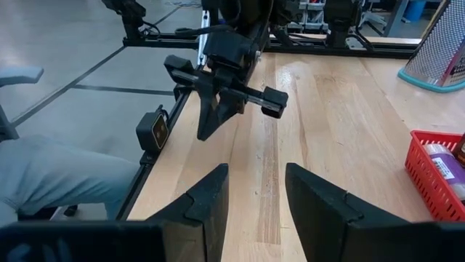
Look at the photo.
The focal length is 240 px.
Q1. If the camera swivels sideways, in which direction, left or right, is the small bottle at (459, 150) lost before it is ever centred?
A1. left

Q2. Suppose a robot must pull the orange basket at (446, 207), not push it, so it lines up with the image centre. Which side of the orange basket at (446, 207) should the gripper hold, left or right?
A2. left

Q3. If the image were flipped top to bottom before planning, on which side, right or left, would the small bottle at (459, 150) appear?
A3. right

